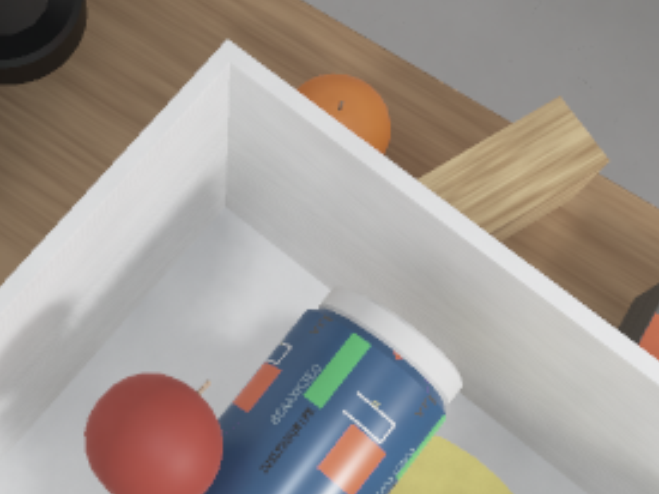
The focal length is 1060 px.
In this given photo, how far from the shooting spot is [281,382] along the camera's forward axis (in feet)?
1.672

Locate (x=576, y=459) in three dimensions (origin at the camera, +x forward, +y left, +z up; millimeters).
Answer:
(636, -139, -121)

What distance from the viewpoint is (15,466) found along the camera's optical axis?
25.32 inches

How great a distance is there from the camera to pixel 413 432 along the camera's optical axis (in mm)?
513

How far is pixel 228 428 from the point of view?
20.07 inches

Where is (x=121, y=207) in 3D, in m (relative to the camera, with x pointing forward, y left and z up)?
(0.503, 0.100, 0.019)

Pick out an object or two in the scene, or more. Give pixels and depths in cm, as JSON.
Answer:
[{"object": "block", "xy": [521, 171], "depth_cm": 66.0}, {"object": "jar", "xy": [310, 454], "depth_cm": 49.2}]

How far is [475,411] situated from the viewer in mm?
684

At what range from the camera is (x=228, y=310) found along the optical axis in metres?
0.685

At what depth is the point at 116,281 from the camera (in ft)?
1.936

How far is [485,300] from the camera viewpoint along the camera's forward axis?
0.530 metres
